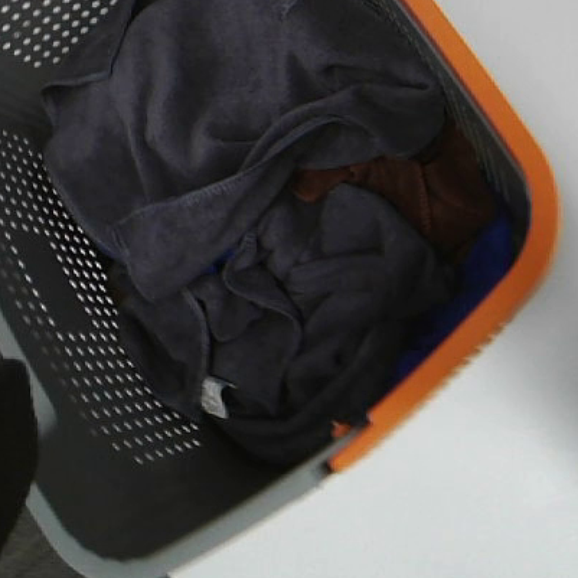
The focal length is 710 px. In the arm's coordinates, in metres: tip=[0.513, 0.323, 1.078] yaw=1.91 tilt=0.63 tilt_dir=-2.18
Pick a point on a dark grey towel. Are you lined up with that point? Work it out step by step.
Dark grey towel: at (245, 182)
Where the gripper would land if it went straight down: (462, 363)
Offset right in the picture: about -0.123 m
Offset up in the picture: about 0.085 m
Picture right, in the arm's axes = (cos(yaw), sin(yaw)) = (cos(1.91), sin(1.91)) = (-0.333, 0.943)
Picture up, in the arm's axes = (-sin(yaw), cos(yaw)) = (-0.943, -0.333)
Move = offset right * picture right + offset up * picture up = -0.123 * (-0.333, 0.943) + 0.085 * (-0.943, -0.333) = (-0.039, -0.144) m
Goal = tip + move = (0.513, 0.323) + (-0.039, -0.144) = (0.474, 0.179) m
Length of the move = sqrt((-0.039)^2 + (-0.144)^2) = 0.149 m
Lined up (within 0.02 m)? 0.149 >= 0.02, so no
